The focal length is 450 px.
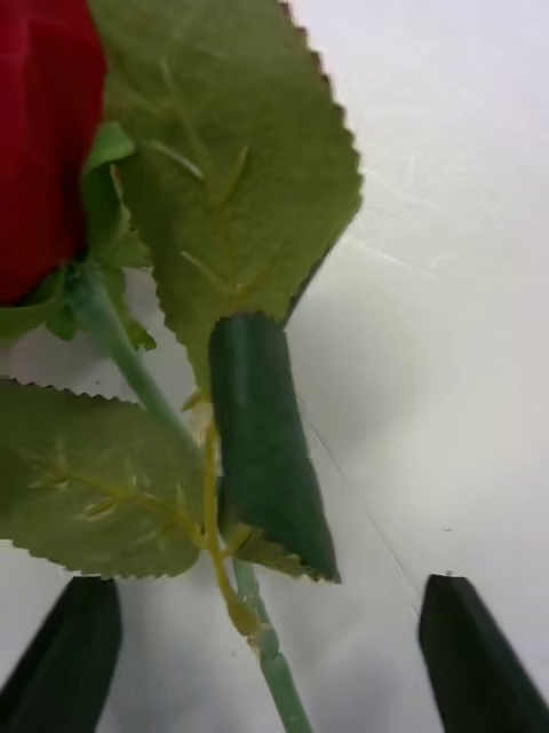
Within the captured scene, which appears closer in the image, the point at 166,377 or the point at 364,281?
the point at 166,377

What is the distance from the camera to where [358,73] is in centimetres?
17.4

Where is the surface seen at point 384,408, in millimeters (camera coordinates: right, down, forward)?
(34, 13, 136)

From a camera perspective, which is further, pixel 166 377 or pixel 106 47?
pixel 166 377

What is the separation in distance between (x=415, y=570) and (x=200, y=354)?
8.9cm

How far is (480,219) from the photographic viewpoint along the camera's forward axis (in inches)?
6.48

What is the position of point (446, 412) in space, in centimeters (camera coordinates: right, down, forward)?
(5.4, 1.4, 13.9)

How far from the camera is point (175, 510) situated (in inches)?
3.21

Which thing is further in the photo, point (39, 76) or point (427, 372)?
point (427, 372)

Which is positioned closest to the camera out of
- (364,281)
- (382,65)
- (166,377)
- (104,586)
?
(104,586)

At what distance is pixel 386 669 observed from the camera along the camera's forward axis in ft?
0.377

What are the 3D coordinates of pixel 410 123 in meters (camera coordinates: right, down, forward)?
(0.053, -0.094, 0.171)

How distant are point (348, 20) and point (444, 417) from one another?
165 millimetres

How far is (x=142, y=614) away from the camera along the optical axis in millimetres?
108

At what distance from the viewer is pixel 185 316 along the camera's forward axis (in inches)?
3.20

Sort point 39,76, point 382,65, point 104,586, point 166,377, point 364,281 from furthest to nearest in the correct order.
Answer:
1. point 382,65
2. point 364,281
3. point 166,377
4. point 104,586
5. point 39,76

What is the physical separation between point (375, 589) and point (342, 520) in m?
0.020

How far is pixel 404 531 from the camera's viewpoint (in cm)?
12.6

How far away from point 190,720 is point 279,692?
0.022m

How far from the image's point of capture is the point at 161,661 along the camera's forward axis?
0.106 metres

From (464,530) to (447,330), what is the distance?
2.46 inches

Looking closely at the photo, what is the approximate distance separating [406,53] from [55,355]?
0.181 metres

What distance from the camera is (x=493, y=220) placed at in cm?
16.6
